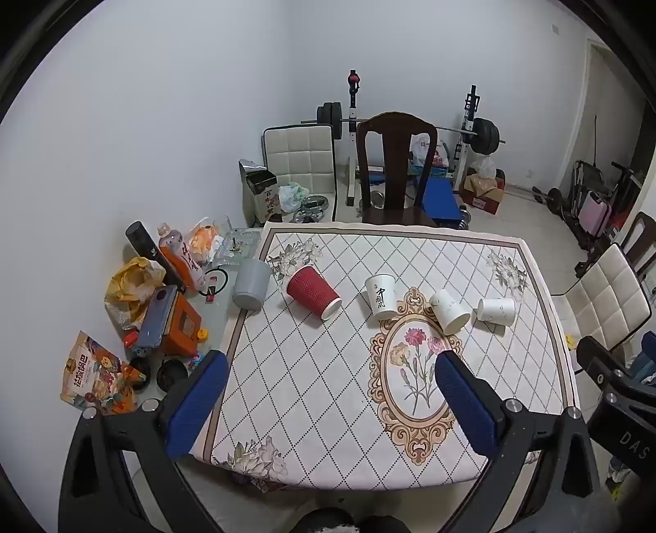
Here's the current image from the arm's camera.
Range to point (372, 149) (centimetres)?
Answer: 219.4 cm
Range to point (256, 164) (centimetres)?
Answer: 124.1 cm
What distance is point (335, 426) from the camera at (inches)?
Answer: 16.7 in
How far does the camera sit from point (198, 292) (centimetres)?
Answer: 65.1 cm
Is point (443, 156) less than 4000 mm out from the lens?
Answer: yes
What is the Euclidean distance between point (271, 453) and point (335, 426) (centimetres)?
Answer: 13.8 cm
